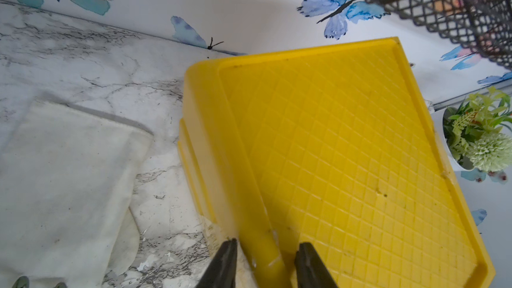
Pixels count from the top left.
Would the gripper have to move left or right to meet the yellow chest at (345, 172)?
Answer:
right
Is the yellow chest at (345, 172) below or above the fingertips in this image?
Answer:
above
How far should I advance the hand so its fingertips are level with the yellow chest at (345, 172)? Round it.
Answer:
4 cm
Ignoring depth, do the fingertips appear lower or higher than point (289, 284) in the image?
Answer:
higher
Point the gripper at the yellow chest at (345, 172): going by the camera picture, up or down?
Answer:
up
